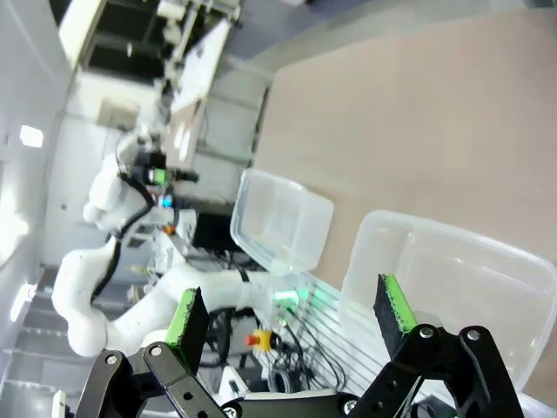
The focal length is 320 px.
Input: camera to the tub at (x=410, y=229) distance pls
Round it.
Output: Approximately 53 cm.
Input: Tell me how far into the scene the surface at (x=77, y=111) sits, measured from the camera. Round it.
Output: Approximately 333 cm.
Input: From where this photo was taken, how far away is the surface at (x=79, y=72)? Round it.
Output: Approximately 322 cm.
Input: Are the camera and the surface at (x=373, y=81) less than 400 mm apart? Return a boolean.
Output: False
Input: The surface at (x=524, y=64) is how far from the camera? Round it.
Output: Approximately 37 cm.
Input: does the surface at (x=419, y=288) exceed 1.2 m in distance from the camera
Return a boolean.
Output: False
